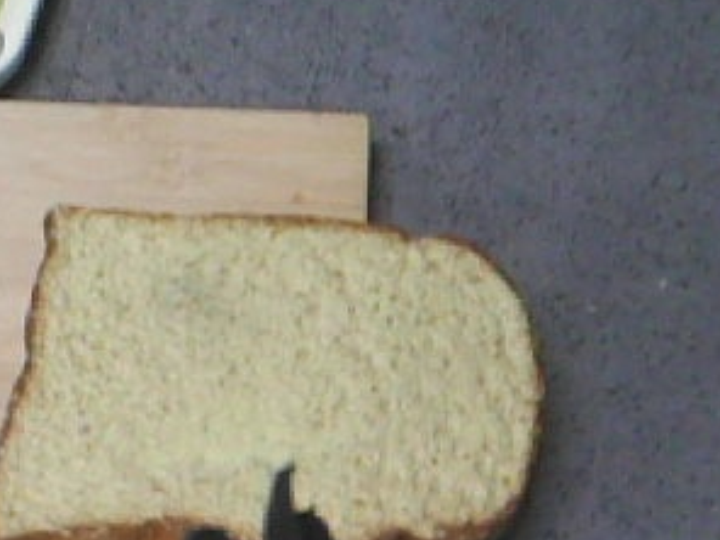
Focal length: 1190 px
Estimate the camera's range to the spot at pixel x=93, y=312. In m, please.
0.330
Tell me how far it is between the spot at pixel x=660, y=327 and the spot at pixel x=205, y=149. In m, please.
0.155
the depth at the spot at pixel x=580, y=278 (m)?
0.391
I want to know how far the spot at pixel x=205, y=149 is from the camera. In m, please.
0.397
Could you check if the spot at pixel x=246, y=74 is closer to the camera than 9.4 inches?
no
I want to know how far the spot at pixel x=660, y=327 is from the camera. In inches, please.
14.9
